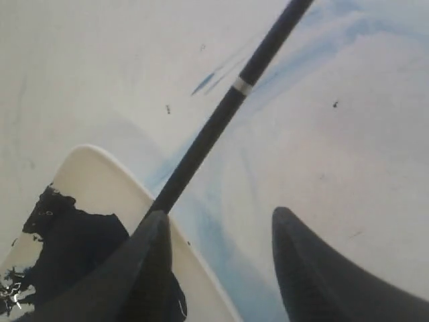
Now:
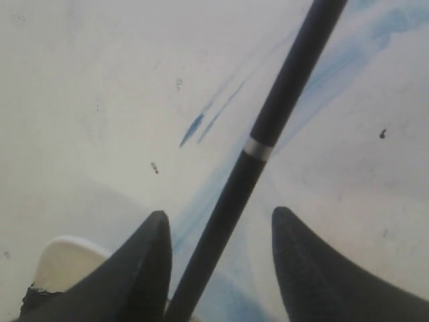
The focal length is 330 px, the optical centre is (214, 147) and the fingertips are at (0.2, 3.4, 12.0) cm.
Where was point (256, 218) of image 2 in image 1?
[233, 155]
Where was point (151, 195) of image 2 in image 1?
[160, 130]
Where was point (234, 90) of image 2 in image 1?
[241, 58]
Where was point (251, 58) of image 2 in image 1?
[258, 36]
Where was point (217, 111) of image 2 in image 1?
[224, 73]
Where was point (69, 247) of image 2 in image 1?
[89, 152]
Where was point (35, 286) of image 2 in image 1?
[53, 185]
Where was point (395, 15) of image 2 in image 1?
[362, 22]
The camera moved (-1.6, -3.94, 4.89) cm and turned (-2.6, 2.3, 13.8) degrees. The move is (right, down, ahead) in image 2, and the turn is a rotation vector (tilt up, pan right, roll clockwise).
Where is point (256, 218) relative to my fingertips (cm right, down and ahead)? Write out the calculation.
In image 1: (233, 155)
Lens distortion: small
Corrected for the turn = (233, 155) rotated by (2.6, -2.3, -13.8) degrees = (219, 137)
Disparity in y = 137 - 218 = -81 px
Pixels from centre = 137 - 147 = -10 px
Depth = (focal length × move down - pixels from centre × move ahead) / disparity = (330 × (-3.94) - (-10) × 4.89) / (-81) = (-1300.2 - (-48.9)) / (-81) = -1251.3 / (-81) = 15.4 cm
Right of the camera = (x - centre x) × depth / focal length = (256 - 214) × 15.4 / 330 = 2.0 cm
Down from the camera = (y - centre y) × depth / focal length = (218 - 147) × 15.4 / 330 = 3.3 cm
Offset = (right, down, depth) - fingertips = (2.0, 3.3, 15.4) - (0.2, 3.4, 12.0) = (1.8, -0.1, 3.4) cm
If I closed now, would that point be between the fingertips? no
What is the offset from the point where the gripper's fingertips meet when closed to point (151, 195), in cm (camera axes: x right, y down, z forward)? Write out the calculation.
In image 1: (160, 130)
Lens distortion: small
Corrected for the turn = (160, 130) rotated by (2.6, -2.3, -13.8) degrees = (142, 130)
Disparity in y = 130 - 195 = -65 px
Pixels from centre = 130 - 147 = -17 px
Depth = (focal length × move down - pixels from centre × move ahead) / disparity = (330 × (-3.94) - (-17) × 4.89) / (-65) = (-1300.2 - (-83.13)) / (-65) = -1217.07 / (-65) = 18.7 cm
Right of the camera = (x - centre x) × depth / focal length = (151 - 214) × 18.7 / 330 = -3.6 cm
Down from the camera = (y - centre y) × depth / focal length = (195 - 147) × 18.7 / 330 = 2.7 cm
Offset = (right, down, depth) - fingertips = (-3.6, 2.7, 18.7) - (0.2, 3.4, 12.0) = (-3.8, -0.7, 6.7) cm
If I closed now, would that point be between the fingertips? no
